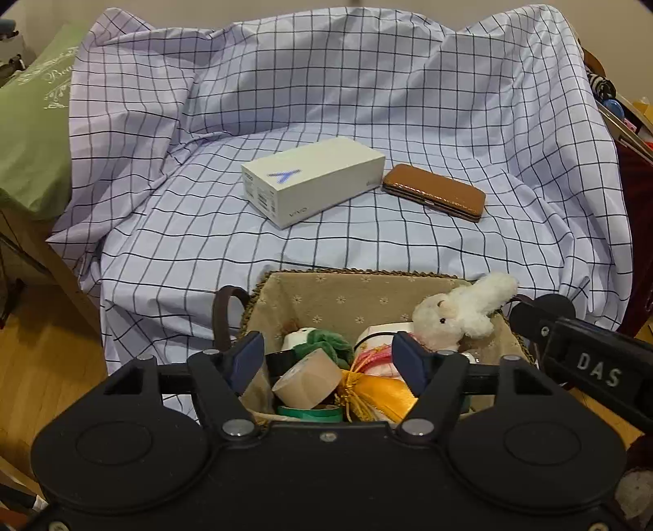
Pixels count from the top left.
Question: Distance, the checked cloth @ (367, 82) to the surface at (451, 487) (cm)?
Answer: 63.4 centimetres

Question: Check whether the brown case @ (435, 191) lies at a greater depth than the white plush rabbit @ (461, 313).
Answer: Yes

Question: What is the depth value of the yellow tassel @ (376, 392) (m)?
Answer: 0.212 metres

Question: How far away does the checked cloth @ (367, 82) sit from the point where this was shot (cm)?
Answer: 52.4 centimetres

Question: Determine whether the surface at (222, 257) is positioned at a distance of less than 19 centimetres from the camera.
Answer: No

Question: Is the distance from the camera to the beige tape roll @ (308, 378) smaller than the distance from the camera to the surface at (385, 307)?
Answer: Yes

